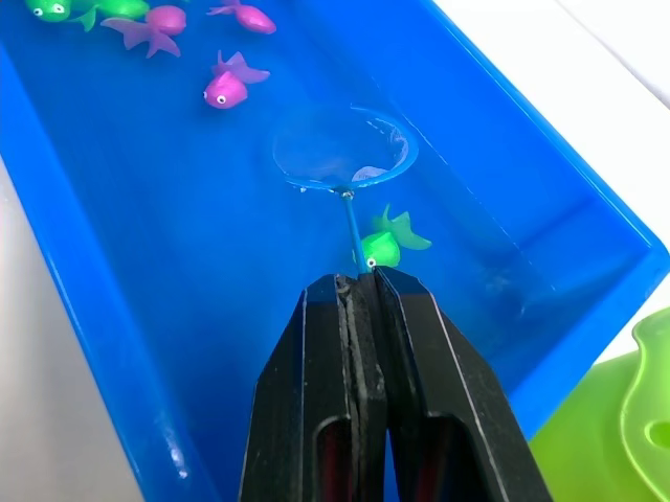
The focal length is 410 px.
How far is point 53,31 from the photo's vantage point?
18.8cm

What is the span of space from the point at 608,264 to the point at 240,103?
0.621 ft

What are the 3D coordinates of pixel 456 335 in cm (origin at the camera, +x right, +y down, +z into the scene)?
(2.0, 1.4, 6.7)

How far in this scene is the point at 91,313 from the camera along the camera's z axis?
0.09m

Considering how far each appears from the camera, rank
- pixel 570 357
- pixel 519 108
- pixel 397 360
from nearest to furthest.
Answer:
pixel 397 360, pixel 570 357, pixel 519 108

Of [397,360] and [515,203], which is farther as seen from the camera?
[515,203]

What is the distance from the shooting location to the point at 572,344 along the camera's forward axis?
0.443 feet

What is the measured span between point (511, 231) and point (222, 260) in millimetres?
146

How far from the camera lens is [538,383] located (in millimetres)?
123

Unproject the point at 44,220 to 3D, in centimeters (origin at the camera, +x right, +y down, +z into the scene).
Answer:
(-6.7, -0.6, 9.3)

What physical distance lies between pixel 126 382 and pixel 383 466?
57 mm

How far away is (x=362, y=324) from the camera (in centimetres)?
7.3

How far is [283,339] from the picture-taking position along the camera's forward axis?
0.225 feet

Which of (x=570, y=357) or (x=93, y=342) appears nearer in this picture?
(x=93, y=342)

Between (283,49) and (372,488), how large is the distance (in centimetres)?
22.9

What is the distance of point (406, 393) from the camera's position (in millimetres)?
62

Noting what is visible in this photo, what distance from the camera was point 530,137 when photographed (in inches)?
7.50

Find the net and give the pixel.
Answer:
[343,155]
